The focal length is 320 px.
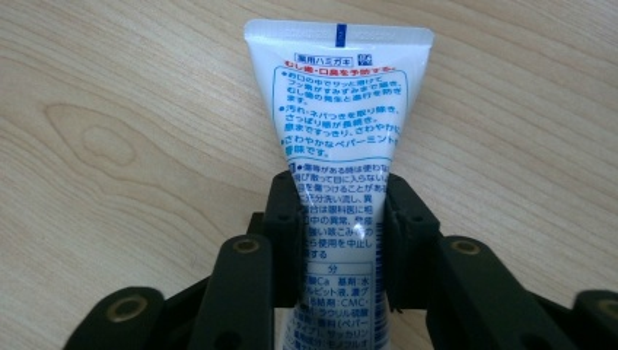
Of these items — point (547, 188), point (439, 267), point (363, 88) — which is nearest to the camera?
point (439, 267)

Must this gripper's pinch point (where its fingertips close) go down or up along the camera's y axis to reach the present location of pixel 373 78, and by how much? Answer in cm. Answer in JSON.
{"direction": "up", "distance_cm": 3.3}

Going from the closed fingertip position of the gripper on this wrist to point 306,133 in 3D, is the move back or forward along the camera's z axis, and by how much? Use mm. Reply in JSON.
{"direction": "back", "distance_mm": 24}

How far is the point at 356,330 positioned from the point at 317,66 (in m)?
0.07

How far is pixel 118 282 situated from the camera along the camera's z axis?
0.403 feet

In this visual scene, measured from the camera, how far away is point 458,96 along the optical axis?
12.5 centimetres

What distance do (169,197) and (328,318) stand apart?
0.08 metres

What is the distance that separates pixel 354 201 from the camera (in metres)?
0.09

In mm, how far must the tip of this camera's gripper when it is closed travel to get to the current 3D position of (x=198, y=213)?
54

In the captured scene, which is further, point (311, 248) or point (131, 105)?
point (131, 105)

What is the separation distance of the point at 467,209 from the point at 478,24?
7.5cm

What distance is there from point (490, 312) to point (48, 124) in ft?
0.54

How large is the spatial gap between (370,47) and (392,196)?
0.04 metres

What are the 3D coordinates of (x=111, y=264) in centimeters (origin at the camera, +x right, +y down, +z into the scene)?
(-7.7, 3.5, 12.4)

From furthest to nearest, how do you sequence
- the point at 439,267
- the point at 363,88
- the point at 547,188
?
the point at 547,188 → the point at 363,88 → the point at 439,267

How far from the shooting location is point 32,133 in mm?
130

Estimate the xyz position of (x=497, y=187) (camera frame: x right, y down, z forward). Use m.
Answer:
(0.073, 0.005, 0.121)

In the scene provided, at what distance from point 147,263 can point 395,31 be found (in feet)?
0.40

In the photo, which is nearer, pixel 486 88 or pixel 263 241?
pixel 263 241

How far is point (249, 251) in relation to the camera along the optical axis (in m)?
0.07

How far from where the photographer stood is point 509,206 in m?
0.12

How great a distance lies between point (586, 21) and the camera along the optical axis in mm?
126

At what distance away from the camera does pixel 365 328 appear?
0.08 meters

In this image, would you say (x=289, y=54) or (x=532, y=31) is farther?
(x=532, y=31)

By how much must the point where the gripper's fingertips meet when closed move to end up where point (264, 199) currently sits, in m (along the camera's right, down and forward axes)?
(-0.026, 0.003, 0.012)

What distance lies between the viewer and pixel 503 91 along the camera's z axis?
0.12m

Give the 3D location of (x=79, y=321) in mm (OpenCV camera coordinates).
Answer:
(-89, 57, 122)
